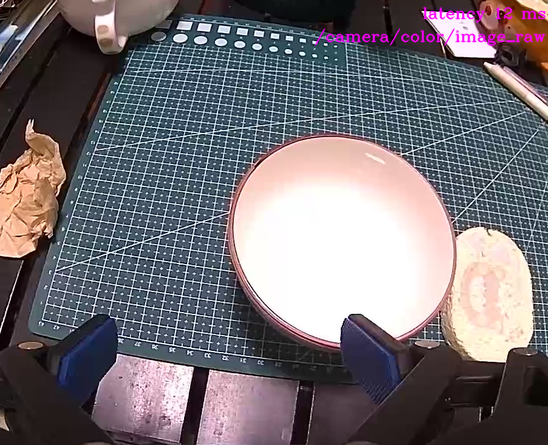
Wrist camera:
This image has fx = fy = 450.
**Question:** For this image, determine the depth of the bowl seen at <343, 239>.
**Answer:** Approximately 0.220 meters

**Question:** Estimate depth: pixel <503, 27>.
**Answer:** Approximately 0.380 meters

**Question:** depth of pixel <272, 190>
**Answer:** Approximately 0.222 meters

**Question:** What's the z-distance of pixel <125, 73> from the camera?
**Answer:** Approximately 0.325 meters

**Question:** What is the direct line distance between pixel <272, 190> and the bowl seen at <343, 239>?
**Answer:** Approximately 0.042 meters

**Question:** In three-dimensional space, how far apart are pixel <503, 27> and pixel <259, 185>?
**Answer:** Approximately 0.337 meters

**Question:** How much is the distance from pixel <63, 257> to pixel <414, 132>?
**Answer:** Approximately 0.265 meters

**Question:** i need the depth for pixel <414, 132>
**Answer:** Approximately 0.333 meters

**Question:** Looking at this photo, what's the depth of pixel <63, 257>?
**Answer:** Approximately 0.250 meters

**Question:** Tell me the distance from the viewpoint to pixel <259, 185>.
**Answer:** Approximately 0.220 meters

